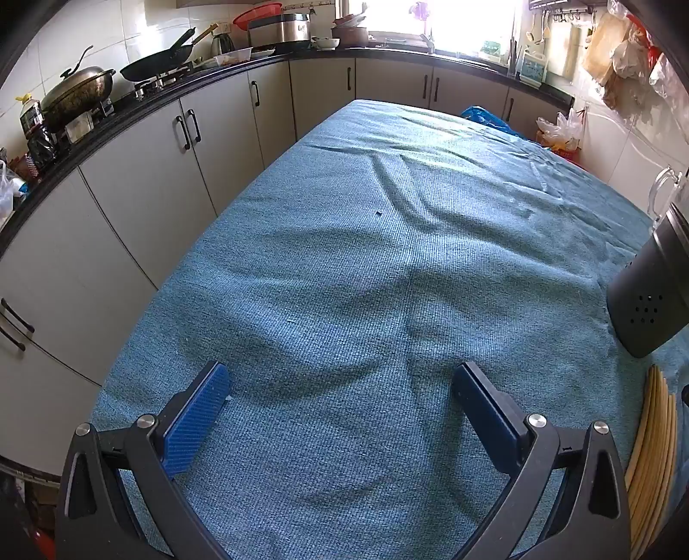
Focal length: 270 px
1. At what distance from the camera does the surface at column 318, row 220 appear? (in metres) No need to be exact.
0.17 m, roughly.
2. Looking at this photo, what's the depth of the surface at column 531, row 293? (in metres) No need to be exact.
I'd estimate 0.14 m.
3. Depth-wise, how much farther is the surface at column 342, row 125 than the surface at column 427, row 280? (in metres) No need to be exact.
About 0.14 m.
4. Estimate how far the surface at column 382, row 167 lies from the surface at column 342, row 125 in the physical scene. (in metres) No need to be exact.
Somewhere around 0.12 m.
